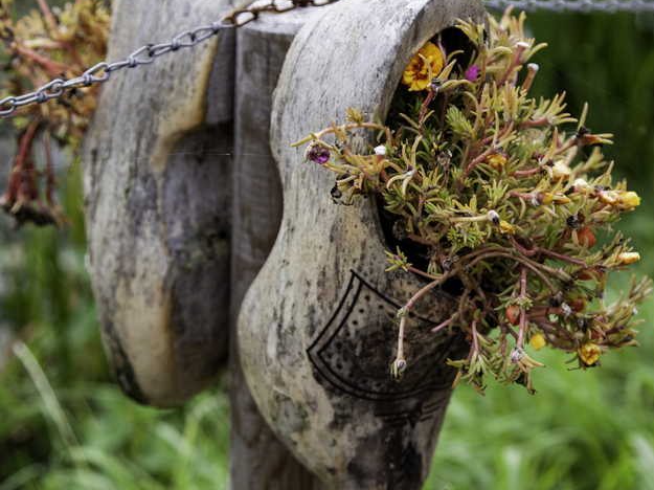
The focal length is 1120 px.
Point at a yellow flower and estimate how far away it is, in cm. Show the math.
Location: (423, 67)
Endpoints: (409, 88), (437, 48)
Span in the image = √((437 - 409)² + (88 - 48)²) = 49 px
Real span ≈ 2.6 cm
Distance = focal length · real span / span in the image = 1120 · 2.6 / 49 = 59.4 cm
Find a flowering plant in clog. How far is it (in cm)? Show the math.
Location: (493, 204)
Endpoints: (414, 57), (584, 368)
Span in the image = √((584 - 414)² + (368 - 57)²) = 354 px
Real span ≈ 18.0 cm
Distance = focal length · real span / span in the image = 1120 · 18.0 / 354 = 56.9 cm
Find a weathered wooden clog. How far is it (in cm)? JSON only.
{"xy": [342, 269], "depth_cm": 60.2}
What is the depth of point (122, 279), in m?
0.719
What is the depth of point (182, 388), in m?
0.765
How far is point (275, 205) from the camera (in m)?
0.683
